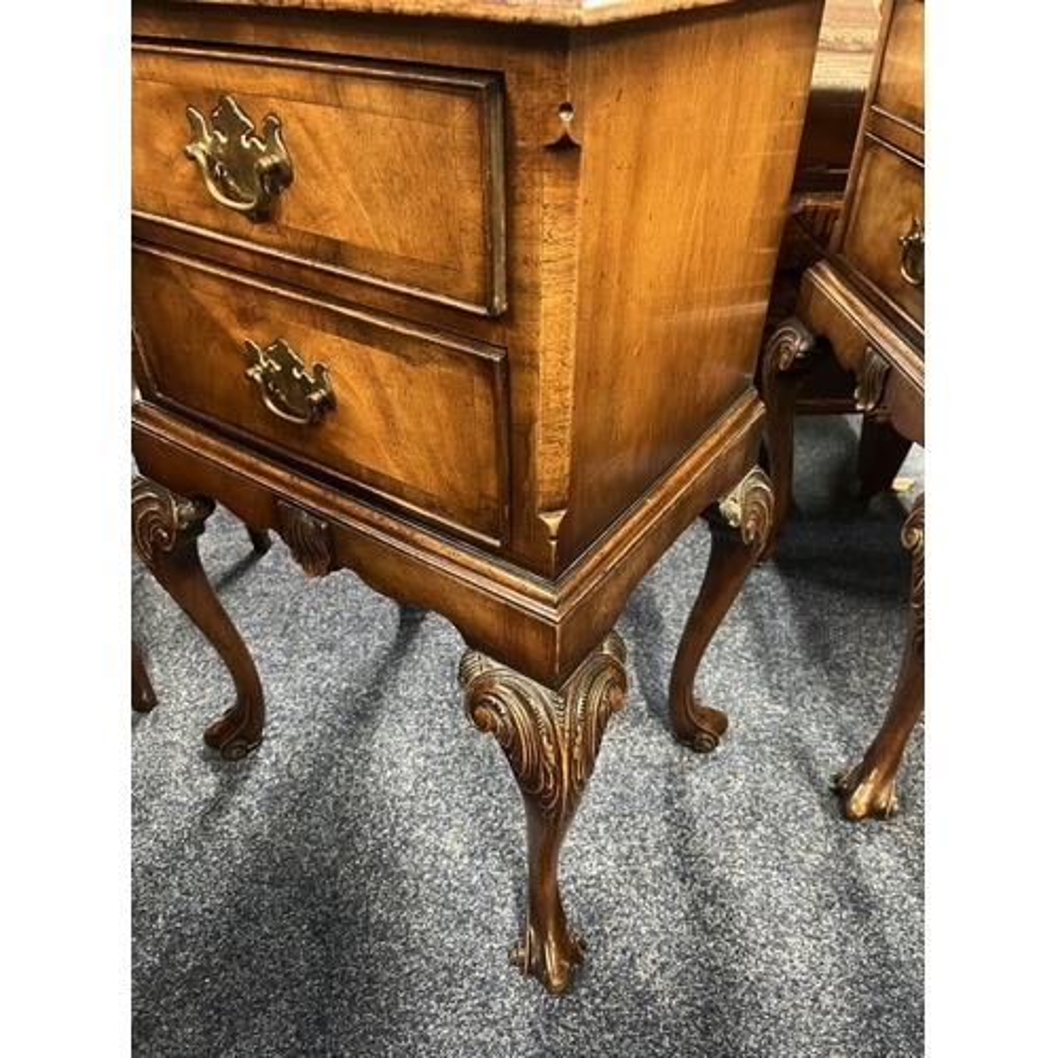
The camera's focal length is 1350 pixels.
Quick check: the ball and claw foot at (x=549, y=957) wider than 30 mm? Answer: yes
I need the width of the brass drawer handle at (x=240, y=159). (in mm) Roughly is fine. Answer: about 79 mm
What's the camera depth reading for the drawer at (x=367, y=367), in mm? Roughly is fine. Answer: about 902 mm
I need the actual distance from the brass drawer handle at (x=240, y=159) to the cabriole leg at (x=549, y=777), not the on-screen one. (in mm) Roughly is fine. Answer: about 465 mm
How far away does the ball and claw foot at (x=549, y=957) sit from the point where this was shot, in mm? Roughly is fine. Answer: about 1156 mm
